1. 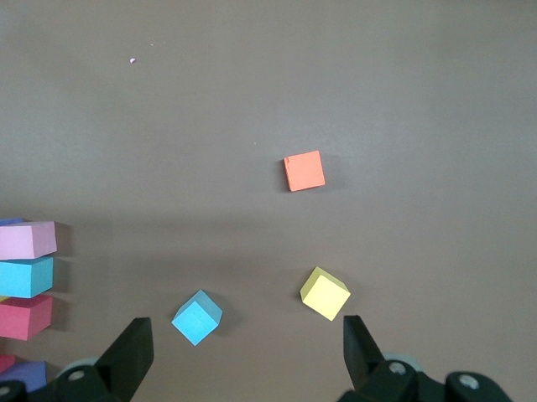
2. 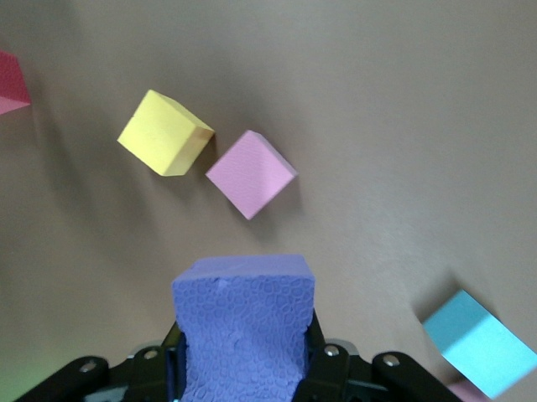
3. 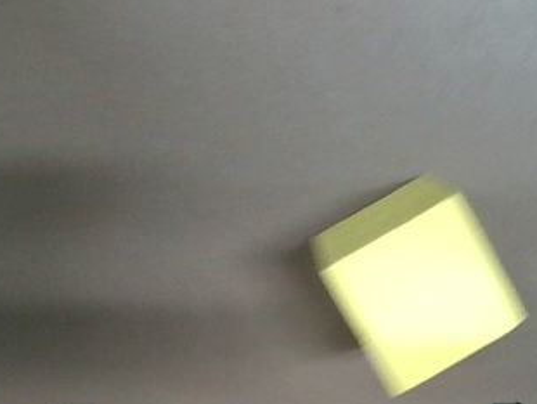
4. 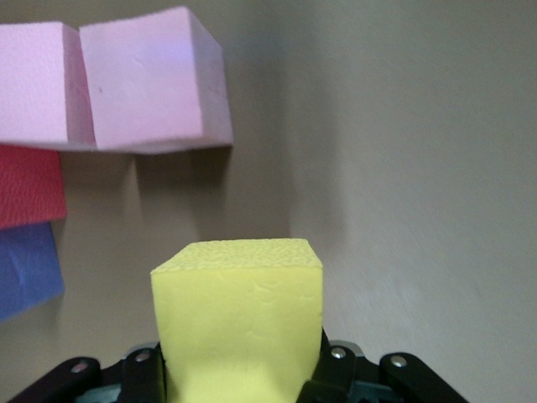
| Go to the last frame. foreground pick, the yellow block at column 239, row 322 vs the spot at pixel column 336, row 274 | the yellow block at column 239, row 322 |
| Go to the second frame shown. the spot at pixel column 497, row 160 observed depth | 32.8 centimeters |
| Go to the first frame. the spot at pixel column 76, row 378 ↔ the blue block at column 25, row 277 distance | 60.1 centimeters |
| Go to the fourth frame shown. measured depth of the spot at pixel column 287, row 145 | 21.5 centimeters |
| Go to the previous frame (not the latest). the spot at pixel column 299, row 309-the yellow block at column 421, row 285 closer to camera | the yellow block at column 421, row 285 |
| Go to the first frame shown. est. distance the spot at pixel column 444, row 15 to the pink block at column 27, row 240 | 84.8 centimeters |
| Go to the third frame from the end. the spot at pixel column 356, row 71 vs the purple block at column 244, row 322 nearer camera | the purple block at column 244, row 322 |
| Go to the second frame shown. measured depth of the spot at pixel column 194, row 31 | 35.5 centimeters |
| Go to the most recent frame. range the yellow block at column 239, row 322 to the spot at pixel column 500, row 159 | 18.8 centimeters |
